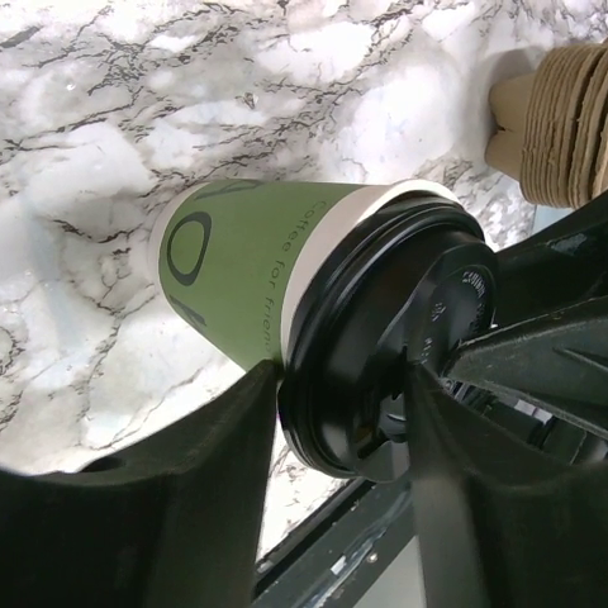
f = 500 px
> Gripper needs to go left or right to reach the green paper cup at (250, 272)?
left
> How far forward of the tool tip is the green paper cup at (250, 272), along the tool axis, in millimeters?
~21 millimeters
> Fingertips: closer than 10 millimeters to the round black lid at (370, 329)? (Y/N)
N
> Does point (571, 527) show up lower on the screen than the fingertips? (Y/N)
Y
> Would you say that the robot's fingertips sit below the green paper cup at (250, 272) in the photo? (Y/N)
Y
